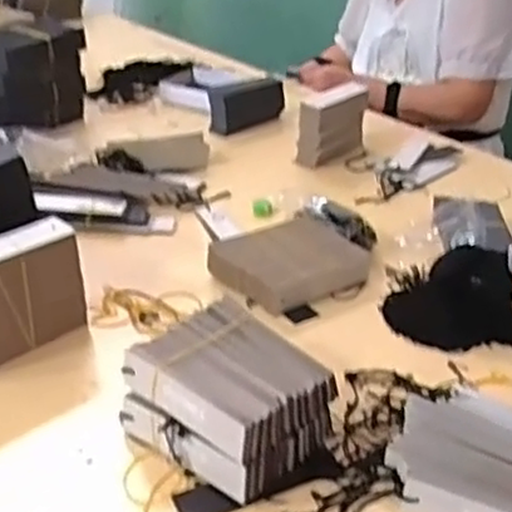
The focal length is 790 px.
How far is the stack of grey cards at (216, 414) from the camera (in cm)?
60.7
